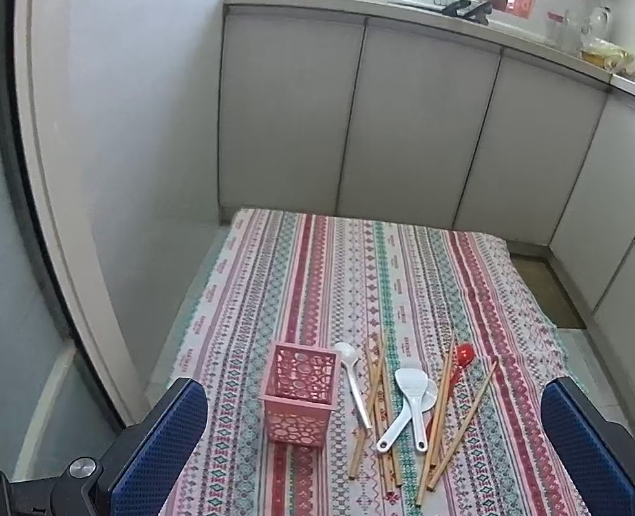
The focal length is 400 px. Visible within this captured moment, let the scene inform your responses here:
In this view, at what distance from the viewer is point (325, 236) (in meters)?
0.80

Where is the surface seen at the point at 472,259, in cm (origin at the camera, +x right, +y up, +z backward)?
(32.0, -0.3, -78.2)

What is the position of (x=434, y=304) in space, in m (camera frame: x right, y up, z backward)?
(0.202, -0.081, -0.668)

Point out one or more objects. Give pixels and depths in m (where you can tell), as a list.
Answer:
- small white spoon (353, 379): 0.519 m
- pink perforated utensil holder (300, 390)
- red spoon (460, 359): 0.556 m

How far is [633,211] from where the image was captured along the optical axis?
858 millimetres

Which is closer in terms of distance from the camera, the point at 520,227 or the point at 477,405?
the point at 477,405

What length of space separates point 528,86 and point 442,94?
279 millimetres

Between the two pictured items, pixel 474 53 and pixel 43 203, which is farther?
pixel 474 53

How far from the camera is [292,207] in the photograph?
1.33m

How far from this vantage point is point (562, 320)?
111.9 centimetres

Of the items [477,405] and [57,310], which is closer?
[57,310]

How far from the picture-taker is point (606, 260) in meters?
0.97

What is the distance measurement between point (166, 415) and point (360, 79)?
1123mm

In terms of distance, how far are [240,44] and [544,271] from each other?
132.2cm

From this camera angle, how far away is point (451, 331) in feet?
2.02

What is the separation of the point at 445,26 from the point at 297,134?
54.4 centimetres

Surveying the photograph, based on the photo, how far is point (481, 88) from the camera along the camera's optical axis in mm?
1036

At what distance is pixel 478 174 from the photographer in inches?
47.19
